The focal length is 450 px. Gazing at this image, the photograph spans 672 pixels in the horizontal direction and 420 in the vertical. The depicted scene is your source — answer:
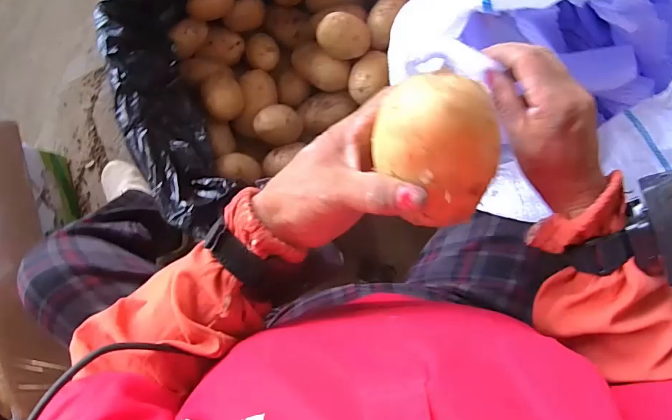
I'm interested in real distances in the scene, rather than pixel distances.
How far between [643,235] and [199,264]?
286mm

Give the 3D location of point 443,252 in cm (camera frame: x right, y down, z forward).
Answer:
(11.9, 4.6, 47.9)

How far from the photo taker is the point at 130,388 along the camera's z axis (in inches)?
9.19

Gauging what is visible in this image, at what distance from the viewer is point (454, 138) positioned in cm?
20.6

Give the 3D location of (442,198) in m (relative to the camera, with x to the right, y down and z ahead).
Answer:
(0.055, -0.006, 0.228)

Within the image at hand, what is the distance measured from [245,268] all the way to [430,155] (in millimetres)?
136

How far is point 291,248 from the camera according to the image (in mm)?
282

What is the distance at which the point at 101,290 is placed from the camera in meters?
0.38

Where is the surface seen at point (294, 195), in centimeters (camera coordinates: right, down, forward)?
(-2.4, -0.8, 25.7)

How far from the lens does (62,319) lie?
14.22 inches

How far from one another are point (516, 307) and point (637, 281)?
0.18 m

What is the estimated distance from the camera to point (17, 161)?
21.78 inches

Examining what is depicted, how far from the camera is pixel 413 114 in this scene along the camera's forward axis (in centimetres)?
20.8

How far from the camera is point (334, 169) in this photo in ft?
0.82

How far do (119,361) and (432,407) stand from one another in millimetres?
207

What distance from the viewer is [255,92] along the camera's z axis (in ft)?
2.19
